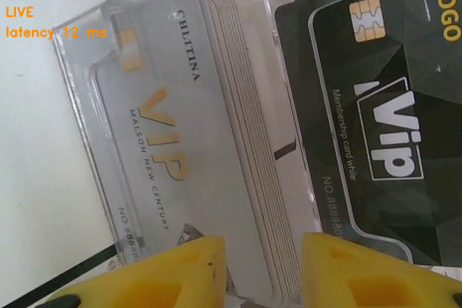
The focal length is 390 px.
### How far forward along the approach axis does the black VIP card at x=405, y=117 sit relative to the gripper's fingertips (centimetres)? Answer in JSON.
{"answer_cm": 1.4}

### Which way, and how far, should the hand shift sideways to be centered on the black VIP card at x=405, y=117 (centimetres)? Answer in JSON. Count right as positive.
{"right_cm": 3.3}

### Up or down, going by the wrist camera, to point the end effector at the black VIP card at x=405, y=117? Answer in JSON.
{"answer": "up"}

